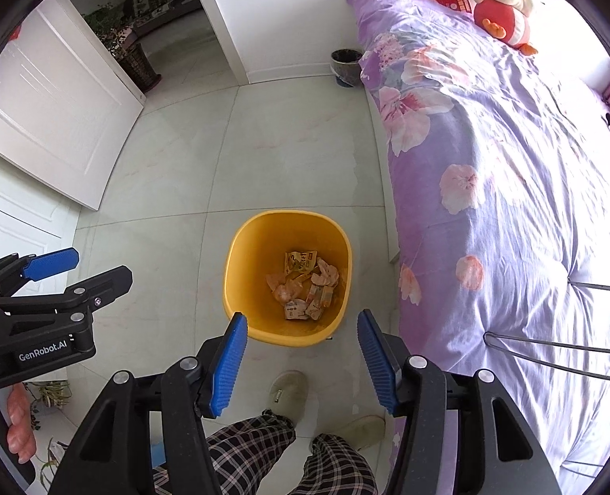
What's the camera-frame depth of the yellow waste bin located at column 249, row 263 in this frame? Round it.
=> approximately 19 inches
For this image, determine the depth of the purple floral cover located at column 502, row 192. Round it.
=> approximately 10 inches
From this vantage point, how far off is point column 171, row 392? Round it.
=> approximately 2 inches
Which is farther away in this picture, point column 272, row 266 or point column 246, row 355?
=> point column 246, row 355
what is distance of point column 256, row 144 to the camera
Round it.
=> approximately 37 inches
